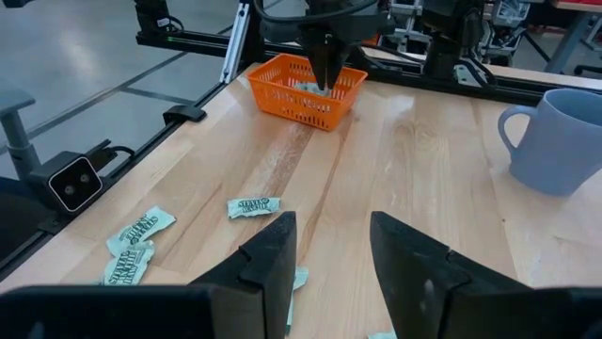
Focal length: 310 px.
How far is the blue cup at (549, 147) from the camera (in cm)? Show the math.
True size ≈ 11.8 cm
Edge pixels: (549, 90), (549, 194)
Size in the image = 194 - 90 = 104 px
Depth = focal length * true size / size in the image = 310 * 11.8 / 104 = 35.2 cm
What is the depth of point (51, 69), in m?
2.427
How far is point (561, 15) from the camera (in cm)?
180.0
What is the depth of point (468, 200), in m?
0.343
